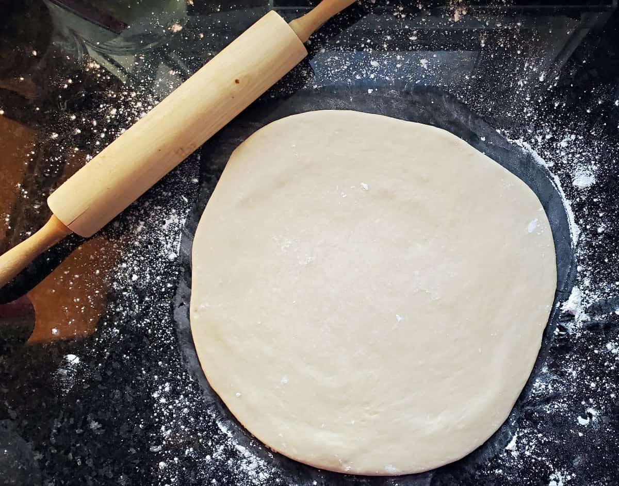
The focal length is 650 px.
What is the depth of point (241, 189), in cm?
56.8
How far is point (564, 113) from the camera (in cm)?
59.6
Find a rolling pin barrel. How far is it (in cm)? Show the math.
Location: (177, 126)
Edge pixels: (62, 222), (291, 30)
Apparent span = √((291 - 62)² + (222 - 30)²) = 299 px
True span ≈ 24.5 cm
Distance from the camera = focal length × true span / apparent span = 650 × 24.5 / 299 = 53.3 cm
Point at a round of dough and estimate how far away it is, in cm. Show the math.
Location: (369, 290)
Edge pixels: (232, 154), (500, 424)
Apparent span = √((500 - 232)² + (424 - 154)²) = 380 px
True span ≈ 32.8 cm
Distance from the camera = focal length × true span / apparent span = 650 × 32.8 / 380 = 56.1 cm
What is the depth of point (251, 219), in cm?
56.7
